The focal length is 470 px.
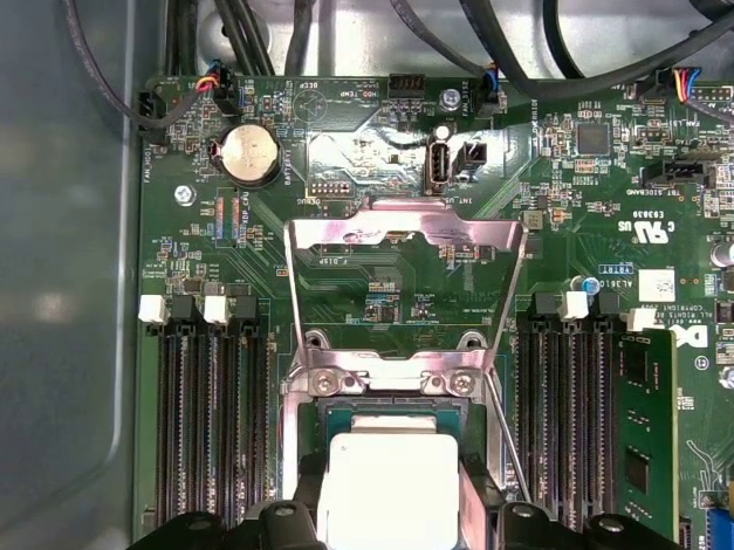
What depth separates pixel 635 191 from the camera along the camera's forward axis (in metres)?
0.166

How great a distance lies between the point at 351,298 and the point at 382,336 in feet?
0.055

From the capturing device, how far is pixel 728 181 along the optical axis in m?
0.167

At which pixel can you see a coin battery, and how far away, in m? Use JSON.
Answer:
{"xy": [248, 153], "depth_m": 0.161}

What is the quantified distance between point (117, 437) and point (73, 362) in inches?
1.45

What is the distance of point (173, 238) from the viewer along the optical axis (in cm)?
16.5

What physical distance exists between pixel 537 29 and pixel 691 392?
0.148m

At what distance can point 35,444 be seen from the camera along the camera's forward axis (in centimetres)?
11.6

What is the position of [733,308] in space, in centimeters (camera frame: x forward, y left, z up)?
(16.3, -13.0, -1.2)

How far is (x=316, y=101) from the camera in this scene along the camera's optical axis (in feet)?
0.551

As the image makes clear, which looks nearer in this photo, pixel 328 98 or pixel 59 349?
pixel 59 349

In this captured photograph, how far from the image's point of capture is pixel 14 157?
10.9cm

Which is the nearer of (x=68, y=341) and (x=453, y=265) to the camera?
(x=68, y=341)

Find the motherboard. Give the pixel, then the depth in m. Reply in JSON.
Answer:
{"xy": [555, 242], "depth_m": 0.165}

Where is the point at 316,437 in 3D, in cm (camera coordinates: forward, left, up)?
(15.9, 1.7, -5.6)

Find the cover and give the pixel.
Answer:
(344, 231)

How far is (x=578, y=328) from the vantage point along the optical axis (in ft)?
0.499

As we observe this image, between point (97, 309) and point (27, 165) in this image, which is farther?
point (97, 309)

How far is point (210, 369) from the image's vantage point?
0.525ft

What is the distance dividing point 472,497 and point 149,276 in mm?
129
